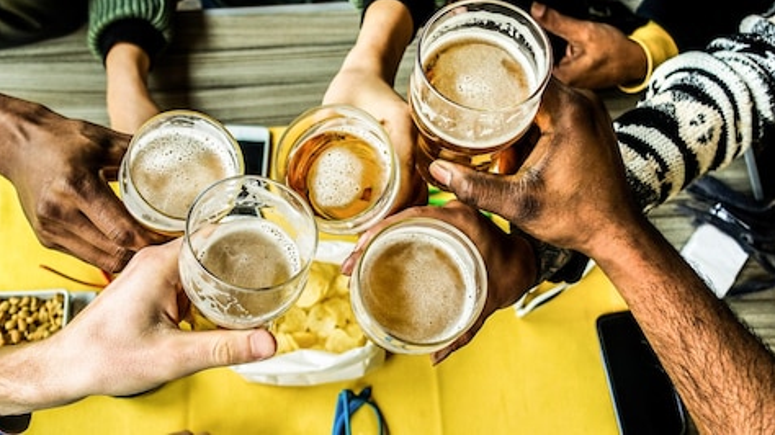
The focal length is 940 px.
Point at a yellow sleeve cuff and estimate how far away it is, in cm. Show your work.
Location: (653, 51)
Endpoints: (635, 92), (659, 25)
Size in the image = sqrt((659 - 635)^2 + (92 - 25)^2) = 71 px
Actual size ≈ 7.3 cm
Distance from the camera = focal length * actual size / size in the image = 940 * 7.3 / 71 = 96.6 cm
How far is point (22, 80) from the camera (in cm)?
94.3
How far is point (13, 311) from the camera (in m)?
0.792
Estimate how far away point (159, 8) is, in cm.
93.4
